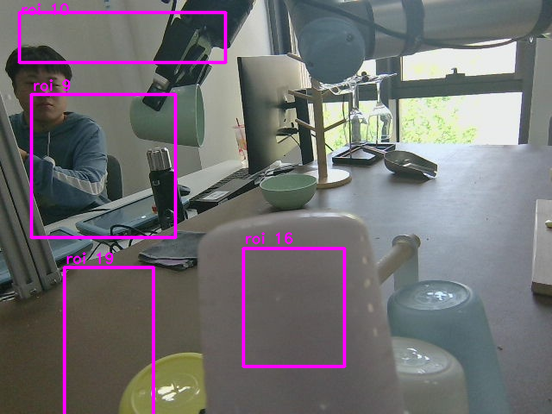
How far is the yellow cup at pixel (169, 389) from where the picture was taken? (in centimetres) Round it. 20
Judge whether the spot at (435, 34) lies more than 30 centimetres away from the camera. Yes.
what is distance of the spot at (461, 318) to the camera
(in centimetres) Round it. 23
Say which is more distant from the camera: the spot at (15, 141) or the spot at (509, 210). spot at (509, 210)
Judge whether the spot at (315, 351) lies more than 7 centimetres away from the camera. Yes.
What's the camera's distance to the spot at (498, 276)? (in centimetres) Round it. 55
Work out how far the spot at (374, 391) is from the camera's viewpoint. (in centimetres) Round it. 10
